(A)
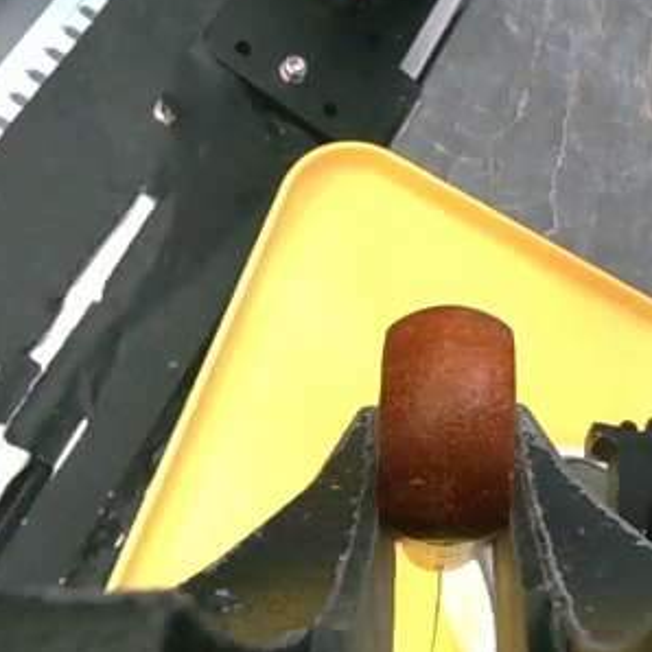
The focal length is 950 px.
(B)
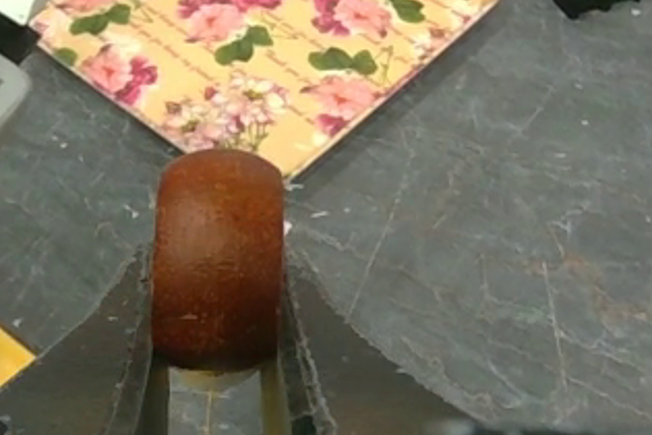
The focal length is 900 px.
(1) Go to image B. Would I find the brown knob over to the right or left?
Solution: Left.
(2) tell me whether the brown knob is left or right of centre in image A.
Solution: Right.
